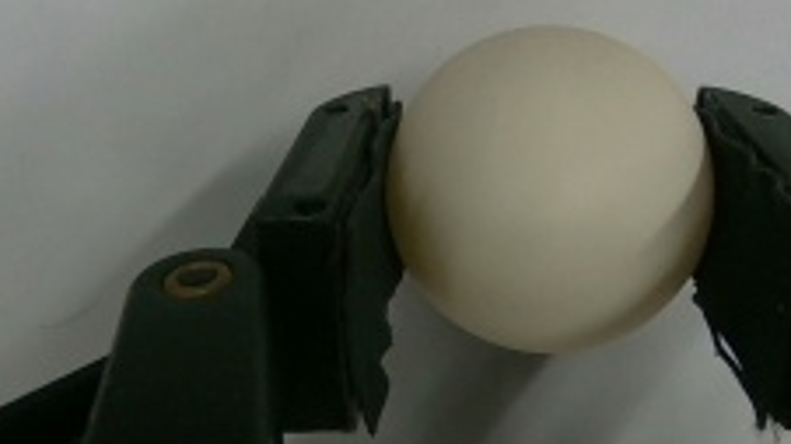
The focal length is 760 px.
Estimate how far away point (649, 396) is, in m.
0.116
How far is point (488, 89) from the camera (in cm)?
7.4
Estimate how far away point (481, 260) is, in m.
0.072
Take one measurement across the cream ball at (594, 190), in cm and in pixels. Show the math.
Real size ≈ 3.3 cm
Endpoints: (390, 190), (708, 190)
Size in pixels = 708 - 390 = 318 px
